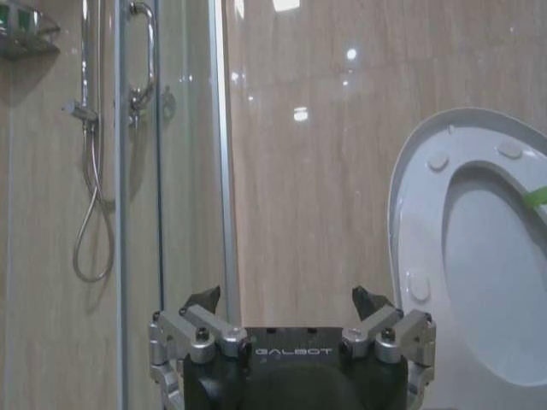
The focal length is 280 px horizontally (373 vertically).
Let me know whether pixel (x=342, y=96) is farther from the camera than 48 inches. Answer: No.
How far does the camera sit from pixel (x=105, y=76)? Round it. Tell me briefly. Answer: Maybe 39 inches.
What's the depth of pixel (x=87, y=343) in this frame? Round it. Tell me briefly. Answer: 37 inches or so.
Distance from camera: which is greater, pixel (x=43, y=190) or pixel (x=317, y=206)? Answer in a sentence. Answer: Pixel (x=43, y=190) is the more distant one.
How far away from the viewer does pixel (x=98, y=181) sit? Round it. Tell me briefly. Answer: Estimated at 38 inches.
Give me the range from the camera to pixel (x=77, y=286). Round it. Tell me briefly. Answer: Roughly 38 inches from the viewpoint.
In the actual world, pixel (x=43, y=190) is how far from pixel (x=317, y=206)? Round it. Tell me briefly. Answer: Looks like 40 inches.
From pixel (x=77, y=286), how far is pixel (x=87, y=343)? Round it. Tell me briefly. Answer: ~6 inches
